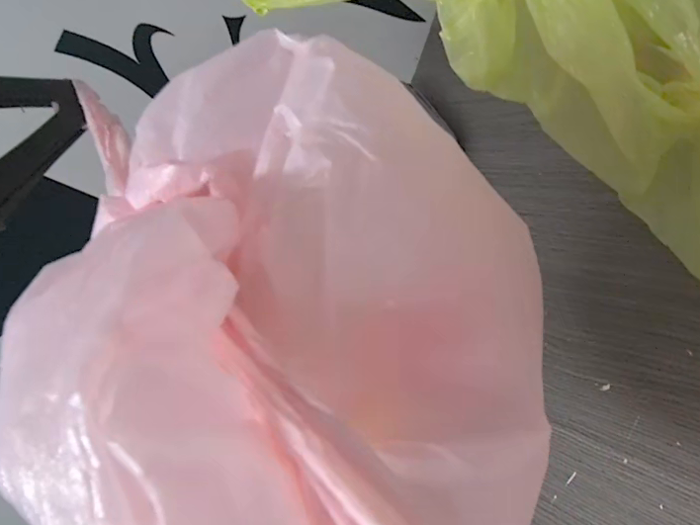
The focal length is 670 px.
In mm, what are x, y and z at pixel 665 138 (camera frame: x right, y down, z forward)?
(135, -52, 269)

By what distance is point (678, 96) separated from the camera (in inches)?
10.08

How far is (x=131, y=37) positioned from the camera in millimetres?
729

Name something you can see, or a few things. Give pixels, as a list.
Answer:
- knot (140, 194)

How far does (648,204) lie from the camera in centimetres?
31.3

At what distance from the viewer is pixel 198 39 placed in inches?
29.57

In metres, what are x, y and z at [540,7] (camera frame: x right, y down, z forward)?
(0.077, -0.097, 0.268)

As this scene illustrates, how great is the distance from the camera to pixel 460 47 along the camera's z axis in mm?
336

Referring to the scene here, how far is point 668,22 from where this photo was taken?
239 mm

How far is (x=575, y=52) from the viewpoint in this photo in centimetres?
26.6

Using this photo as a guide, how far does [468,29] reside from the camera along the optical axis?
321 mm
